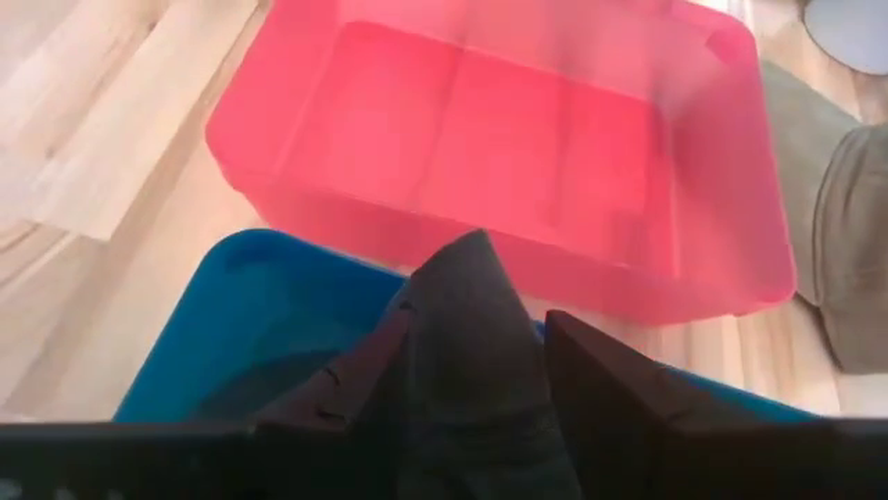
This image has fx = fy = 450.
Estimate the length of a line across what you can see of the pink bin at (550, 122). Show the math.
True span ≈ 25.3 cm
Edge pixels: (219, 161), (773, 161)
Apparent span = 773 − 219 = 554 px
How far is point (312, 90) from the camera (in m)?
0.267
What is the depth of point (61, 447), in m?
0.034
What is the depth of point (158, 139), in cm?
24.4
